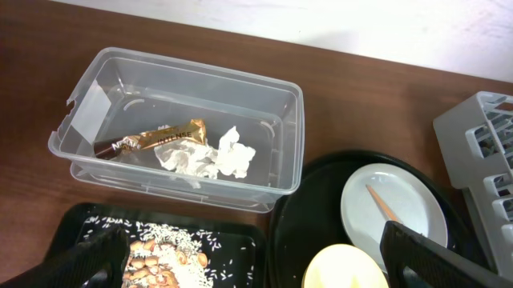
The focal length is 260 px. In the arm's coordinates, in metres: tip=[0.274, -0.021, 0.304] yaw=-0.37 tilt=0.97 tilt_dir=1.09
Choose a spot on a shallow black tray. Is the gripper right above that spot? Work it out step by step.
Shallow black tray: at (307, 229)
Where the gripper would land: (219, 274)
Error right in the picture ≈ 0.136 m
Error up in the picture ≈ 0.068 m
Picture right, in the arm's axes = (cos(yaw), sin(yaw)) = (cos(-0.37), sin(-0.37)) = (0.932, -0.362)
Picture up, in the arm's axes = (-sin(yaw), cos(yaw)) = (0.362, 0.932)
Move = error right × picture right + error up × picture up = 0.136 × (0.932, -0.362) + 0.068 × (0.362, 0.932) = (0.151, 0.014) m
New position = tip + move = (0.274, -0.021) + (0.151, 0.014) = (0.425, -0.007) m
Distance to move = √(0.151² + 0.014²) = 0.152 m
Lined up (within 0.02 m)? 0.152 ≥ 0.02, so no
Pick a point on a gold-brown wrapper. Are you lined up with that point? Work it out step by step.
Gold-brown wrapper: at (191, 131)
Where the gripper would land: (219, 274)
Error right in the picture ≈ -0.061 m
Error up in the picture ≈ 0.197 m
Picture right, in the arm's axes = (cos(yaw), sin(yaw)) = (cos(-0.37), sin(-0.37)) = (0.932, -0.362)
Picture up, in the arm's axes = (-sin(yaw), cos(yaw)) = (0.362, 0.932)
Move = error right × picture right + error up × picture up = -0.061 × (0.932, -0.362) + 0.197 × (0.362, 0.932) = (0.014, 0.206) m
New position = tip + move = (0.274, -0.021) + (0.014, 0.206) = (0.288, 0.185) m
Distance to move = √(0.014² + 0.206²) = 0.206 m
Lined up (within 0.02 m)? 0.206 ≥ 0.02, so no
